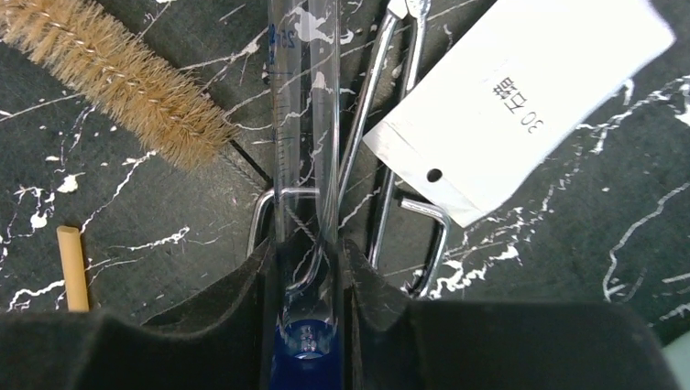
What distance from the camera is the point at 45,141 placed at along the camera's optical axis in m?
0.142

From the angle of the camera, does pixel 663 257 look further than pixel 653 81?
Yes

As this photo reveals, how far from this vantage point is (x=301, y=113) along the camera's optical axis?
13.9cm

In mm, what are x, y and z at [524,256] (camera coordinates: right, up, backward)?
(75, -26, -168)

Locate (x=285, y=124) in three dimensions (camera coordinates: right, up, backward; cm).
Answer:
(-2.1, 2.5, -14.0)

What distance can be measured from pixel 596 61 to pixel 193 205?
15.4 cm

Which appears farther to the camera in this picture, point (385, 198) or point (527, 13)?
point (385, 198)

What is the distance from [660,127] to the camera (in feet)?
0.496

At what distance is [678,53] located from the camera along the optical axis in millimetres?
142

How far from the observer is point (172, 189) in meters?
0.151

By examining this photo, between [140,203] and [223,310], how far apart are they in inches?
3.76

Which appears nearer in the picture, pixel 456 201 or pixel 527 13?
pixel 527 13

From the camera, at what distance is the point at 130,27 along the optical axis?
130mm

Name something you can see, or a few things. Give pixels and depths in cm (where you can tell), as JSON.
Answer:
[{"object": "tan brush", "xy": [95, 62], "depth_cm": 11.5}, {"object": "clear glass measuring tube", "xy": [304, 112]}, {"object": "white packet", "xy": [517, 94], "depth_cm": 13.6}]

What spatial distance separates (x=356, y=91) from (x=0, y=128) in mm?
132

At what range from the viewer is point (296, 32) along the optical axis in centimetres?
13.0

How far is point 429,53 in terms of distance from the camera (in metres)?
0.138

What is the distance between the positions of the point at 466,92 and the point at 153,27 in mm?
107
